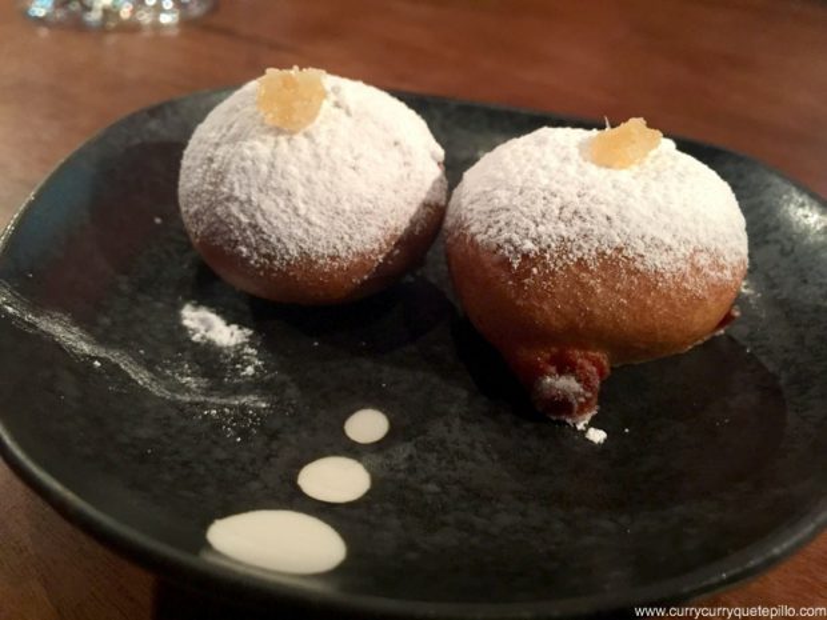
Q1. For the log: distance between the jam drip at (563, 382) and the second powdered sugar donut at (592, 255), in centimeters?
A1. Approx. 2.7 cm

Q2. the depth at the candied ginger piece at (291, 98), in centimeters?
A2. Approx. 28.7 cm

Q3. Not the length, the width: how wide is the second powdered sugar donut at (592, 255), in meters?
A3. Approx. 0.061 m

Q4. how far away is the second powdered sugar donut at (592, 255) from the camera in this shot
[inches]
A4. Approx. 10.5 in

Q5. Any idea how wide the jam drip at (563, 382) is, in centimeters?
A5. Approx. 1.9 cm

